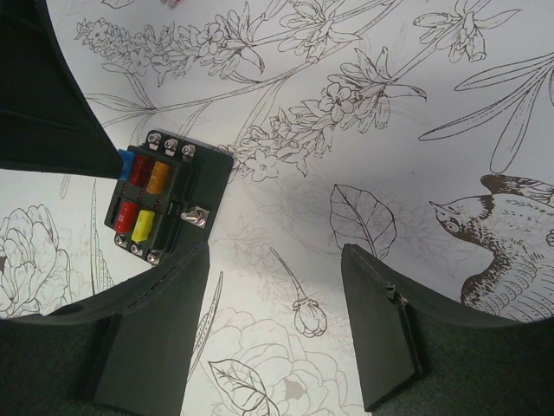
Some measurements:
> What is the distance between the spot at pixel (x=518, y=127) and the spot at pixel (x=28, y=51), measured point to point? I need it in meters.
0.226 meters
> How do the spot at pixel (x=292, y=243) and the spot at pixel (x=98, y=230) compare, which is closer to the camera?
the spot at pixel (x=292, y=243)
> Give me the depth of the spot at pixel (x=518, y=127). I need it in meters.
0.159 meters
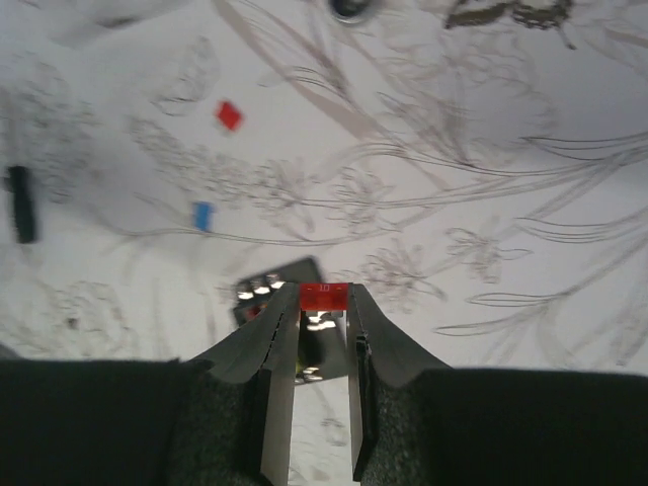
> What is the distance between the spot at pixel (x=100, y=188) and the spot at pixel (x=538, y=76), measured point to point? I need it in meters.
0.338 meters
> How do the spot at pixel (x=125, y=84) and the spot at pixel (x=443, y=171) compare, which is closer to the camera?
the spot at pixel (x=443, y=171)
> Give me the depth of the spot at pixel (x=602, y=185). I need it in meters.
0.203 meters
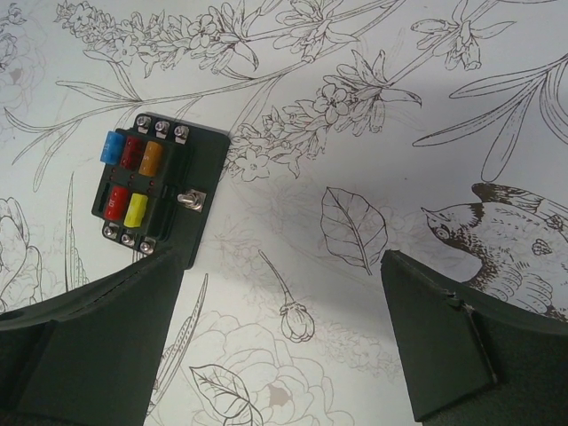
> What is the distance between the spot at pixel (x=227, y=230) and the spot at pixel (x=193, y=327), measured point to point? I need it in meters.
0.063 meters
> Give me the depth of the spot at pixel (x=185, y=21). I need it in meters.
0.227 meters
